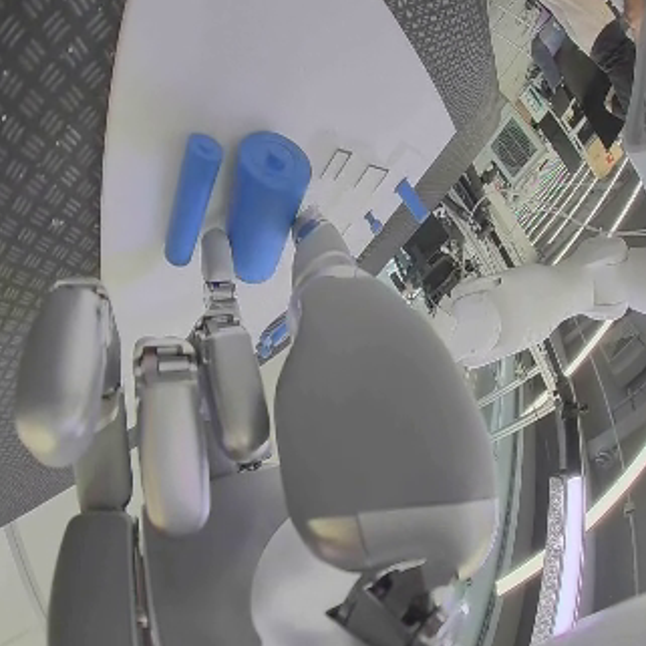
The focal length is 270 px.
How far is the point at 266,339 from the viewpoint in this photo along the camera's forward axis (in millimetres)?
372

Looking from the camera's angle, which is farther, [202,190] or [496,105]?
[496,105]

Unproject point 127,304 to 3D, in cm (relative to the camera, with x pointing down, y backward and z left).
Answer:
(-0.7, -12.7, 11.0)

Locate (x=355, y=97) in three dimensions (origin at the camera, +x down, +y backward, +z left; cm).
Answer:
(-10.3, -13.5, -2.2)

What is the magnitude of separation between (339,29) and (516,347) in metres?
0.425

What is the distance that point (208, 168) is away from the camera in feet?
0.282

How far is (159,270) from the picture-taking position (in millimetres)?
128

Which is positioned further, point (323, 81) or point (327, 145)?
point (327, 145)

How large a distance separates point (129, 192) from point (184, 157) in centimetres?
2.6

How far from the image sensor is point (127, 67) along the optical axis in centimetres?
5.2

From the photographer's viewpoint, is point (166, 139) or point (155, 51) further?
point (166, 139)

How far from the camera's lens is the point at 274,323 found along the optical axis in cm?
36.1

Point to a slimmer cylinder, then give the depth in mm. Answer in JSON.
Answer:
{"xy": [192, 200], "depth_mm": 92}

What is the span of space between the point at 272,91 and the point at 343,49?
4.1 centimetres

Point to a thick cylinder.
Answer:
(266, 202)

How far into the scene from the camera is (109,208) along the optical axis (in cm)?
8.1

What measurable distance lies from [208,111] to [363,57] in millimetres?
87

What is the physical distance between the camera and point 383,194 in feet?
0.908

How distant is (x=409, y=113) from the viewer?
0.191m
